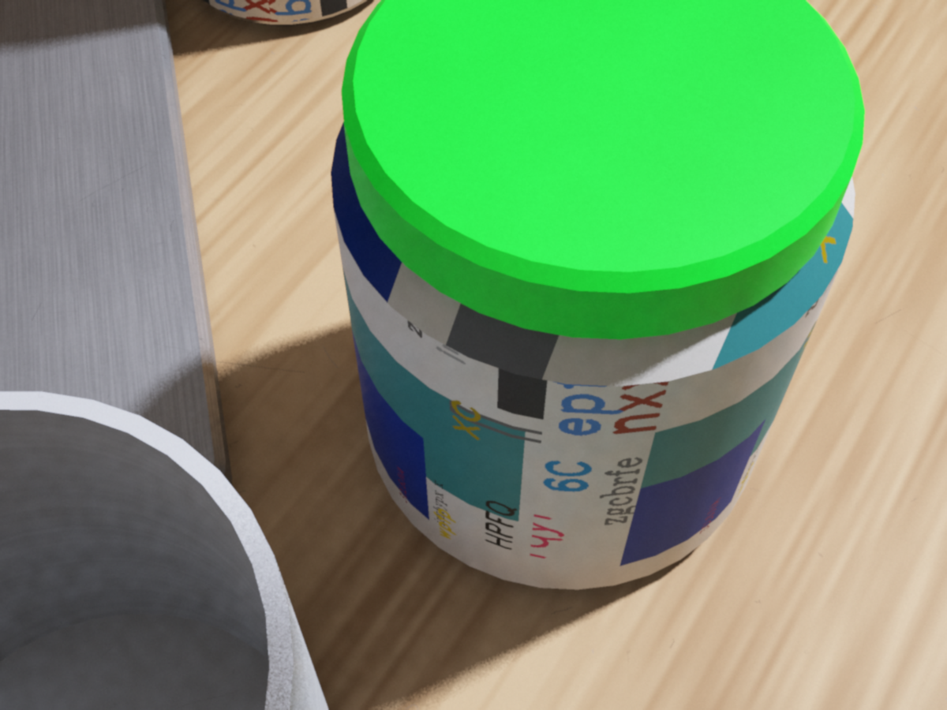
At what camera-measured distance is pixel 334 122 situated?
311 millimetres

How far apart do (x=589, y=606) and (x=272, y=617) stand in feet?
0.337

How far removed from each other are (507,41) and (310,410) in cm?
11.1

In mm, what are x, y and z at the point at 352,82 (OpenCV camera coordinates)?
(-18, -41, 173)

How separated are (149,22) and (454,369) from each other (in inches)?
7.44

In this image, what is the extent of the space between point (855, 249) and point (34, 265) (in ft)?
0.651

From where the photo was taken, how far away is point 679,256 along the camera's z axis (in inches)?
6.08

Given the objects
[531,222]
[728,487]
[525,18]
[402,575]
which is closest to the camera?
[531,222]

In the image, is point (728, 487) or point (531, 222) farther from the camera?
point (728, 487)

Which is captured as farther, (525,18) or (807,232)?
(525,18)

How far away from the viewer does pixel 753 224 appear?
0.157 m

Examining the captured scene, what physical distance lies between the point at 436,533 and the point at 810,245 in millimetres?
100

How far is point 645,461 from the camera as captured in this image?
0.188 meters

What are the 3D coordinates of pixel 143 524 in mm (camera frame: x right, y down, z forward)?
(-55, 28, 192)

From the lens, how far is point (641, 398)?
0.170m

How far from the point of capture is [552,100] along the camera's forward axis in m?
0.171

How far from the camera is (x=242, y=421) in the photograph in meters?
0.259

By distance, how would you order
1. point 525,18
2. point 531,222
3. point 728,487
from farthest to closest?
point 728,487 → point 525,18 → point 531,222

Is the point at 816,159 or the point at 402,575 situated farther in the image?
the point at 402,575

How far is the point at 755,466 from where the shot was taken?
0.829 ft

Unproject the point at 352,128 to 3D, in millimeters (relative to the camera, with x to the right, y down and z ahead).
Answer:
(-18, -33, 169)

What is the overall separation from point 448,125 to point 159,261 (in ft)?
0.405

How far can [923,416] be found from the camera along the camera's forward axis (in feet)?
0.852
